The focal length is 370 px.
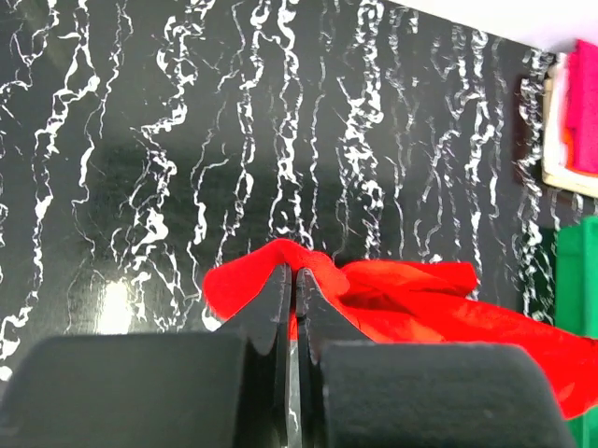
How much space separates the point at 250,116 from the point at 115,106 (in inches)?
6.68

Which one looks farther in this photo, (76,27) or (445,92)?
(445,92)

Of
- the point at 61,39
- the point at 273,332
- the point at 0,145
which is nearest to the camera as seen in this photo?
the point at 273,332

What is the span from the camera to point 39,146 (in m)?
0.420

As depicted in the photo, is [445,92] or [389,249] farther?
[445,92]

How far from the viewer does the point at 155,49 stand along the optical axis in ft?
1.547

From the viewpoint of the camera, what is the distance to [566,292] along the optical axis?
0.595 metres

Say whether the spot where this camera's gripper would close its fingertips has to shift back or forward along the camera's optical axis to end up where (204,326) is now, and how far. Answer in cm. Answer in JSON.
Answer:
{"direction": "forward", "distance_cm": 30.1}

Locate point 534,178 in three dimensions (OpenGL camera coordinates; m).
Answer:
(0.413, 0.086, -0.635)

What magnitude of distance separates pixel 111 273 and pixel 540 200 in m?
0.684

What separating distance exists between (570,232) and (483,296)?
193 mm

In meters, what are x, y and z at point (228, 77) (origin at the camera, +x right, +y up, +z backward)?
(-0.098, 0.205, -0.496)

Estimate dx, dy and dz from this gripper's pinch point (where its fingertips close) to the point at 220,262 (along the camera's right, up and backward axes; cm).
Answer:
(-9.9, -2.6, -31.6)

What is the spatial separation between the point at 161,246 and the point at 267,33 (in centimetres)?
33.6

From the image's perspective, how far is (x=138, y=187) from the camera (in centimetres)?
44.7

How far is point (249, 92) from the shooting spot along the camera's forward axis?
50.2cm

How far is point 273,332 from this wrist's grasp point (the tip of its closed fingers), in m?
0.071

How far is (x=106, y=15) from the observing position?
459 mm

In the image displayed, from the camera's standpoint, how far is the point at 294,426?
108 millimetres

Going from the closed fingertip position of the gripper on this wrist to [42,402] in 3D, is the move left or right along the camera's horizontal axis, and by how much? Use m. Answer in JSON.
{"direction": "left", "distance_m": 0.020}

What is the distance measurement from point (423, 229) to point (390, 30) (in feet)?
1.065

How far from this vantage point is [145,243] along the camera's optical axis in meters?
0.442

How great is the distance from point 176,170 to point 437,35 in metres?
0.487

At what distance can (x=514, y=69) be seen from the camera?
651 millimetres

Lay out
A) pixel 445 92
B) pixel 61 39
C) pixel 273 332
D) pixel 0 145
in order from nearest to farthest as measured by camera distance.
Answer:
pixel 273 332
pixel 0 145
pixel 61 39
pixel 445 92

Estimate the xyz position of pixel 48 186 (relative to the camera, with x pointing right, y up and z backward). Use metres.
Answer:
(-0.293, 0.048, -0.418)

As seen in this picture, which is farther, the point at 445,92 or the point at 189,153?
the point at 445,92
